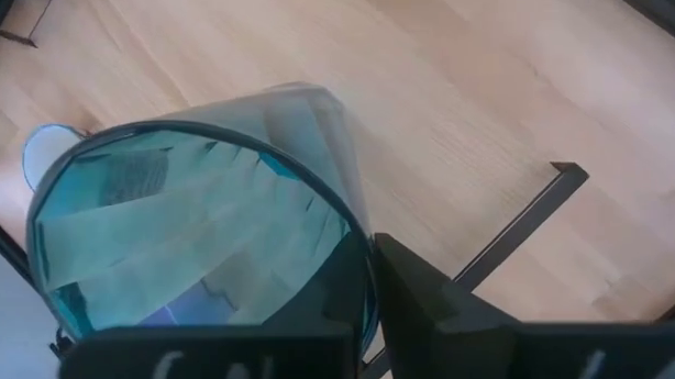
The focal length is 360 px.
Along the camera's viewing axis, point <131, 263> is 12.2 centimetres out.
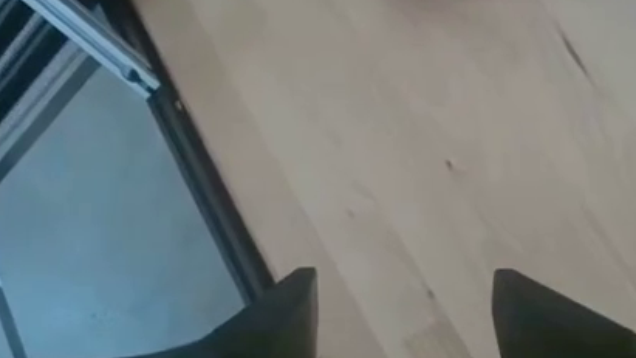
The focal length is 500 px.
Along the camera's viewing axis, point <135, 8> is 44.0 centimetres out.
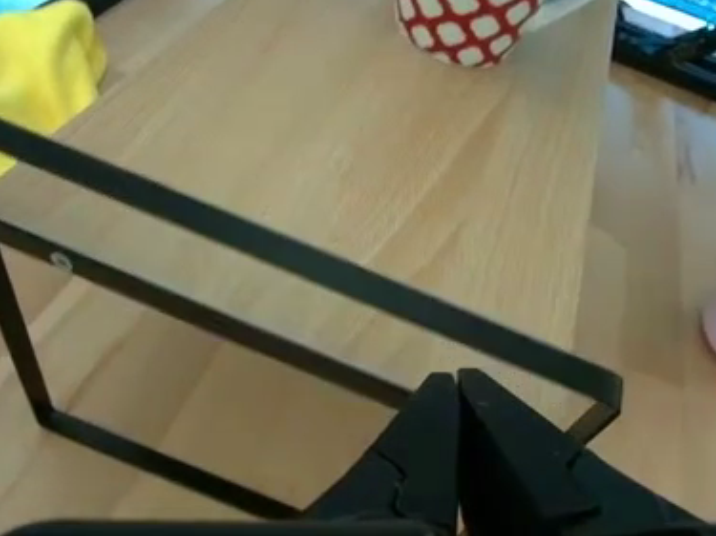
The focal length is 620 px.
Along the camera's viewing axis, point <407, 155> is 25.7 centimetres out.
